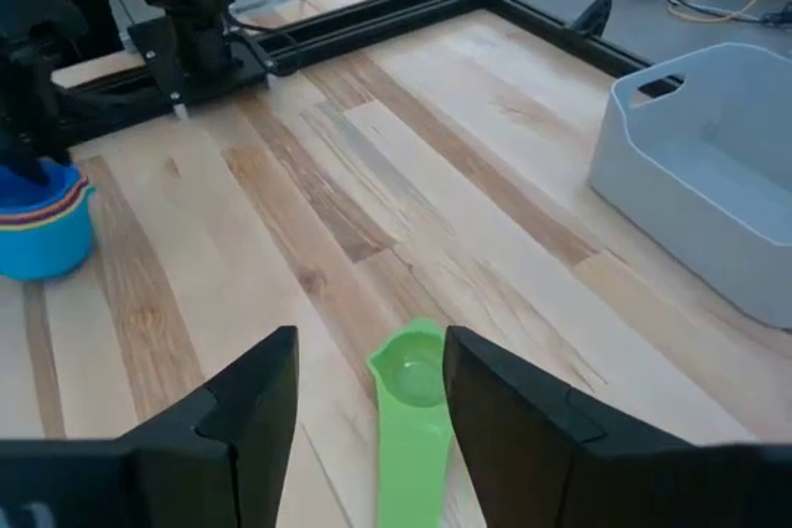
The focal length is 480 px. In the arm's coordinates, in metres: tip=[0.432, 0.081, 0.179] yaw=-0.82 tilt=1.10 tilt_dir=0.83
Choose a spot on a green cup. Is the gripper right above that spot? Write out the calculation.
Green cup: at (409, 373)
Going straight down, the gripper lands: below the picture
Error right in the picture ≈ 0.014 m
Error up in the picture ≈ 0.087 m
Picture right, in the arm's axes = (cos(yaw), sin(yaw)) = (cos(-0.82), sin(-0.82)) = (0.682, -0.731)
Picture up, in the arm's axes = (-sin(yaw), cos(yaw)) = (0.731, 0.682)
Move = error right × picture right + error up × picture up = 0.014 × (0.682, -0.731) + 0.087 × (0.731, 0.682) = (0.073, 0.049) m
Target = tip + move = (0.432, 0.081) + (0.073, 0.049) = (0.505, 0.130) m
Distance to move = √(0.073² + 0.049²) = 0.088 m
Lined up (within 0.02 m)? 0.088 ≥ 0.02, so no
